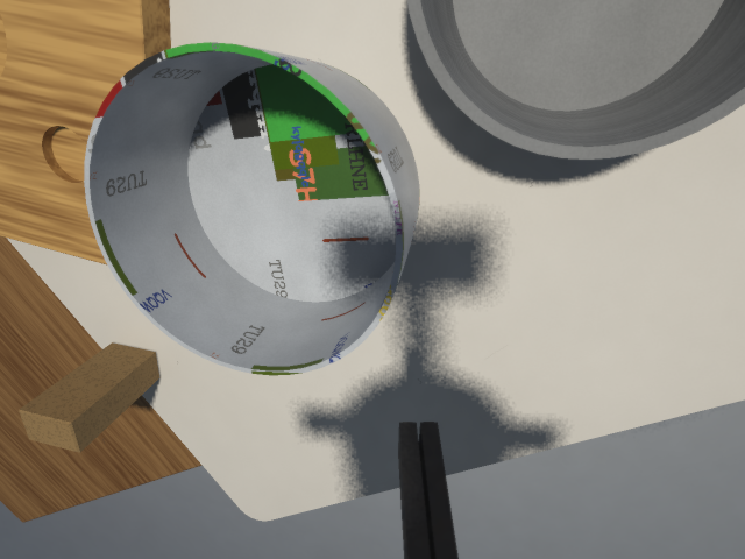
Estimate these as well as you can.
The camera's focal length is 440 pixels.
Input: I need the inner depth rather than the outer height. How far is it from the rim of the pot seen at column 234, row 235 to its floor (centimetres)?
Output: 5.0
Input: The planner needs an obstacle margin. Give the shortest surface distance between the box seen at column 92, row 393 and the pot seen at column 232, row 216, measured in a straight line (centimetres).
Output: 7.4
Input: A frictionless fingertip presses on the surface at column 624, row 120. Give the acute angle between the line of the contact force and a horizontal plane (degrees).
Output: 11
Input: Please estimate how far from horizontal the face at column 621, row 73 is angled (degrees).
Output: 0
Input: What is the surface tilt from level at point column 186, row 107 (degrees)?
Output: 88
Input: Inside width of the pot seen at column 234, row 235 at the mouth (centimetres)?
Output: 9.9
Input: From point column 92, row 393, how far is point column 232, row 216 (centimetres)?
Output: 10.7
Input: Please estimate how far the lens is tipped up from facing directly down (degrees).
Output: 28
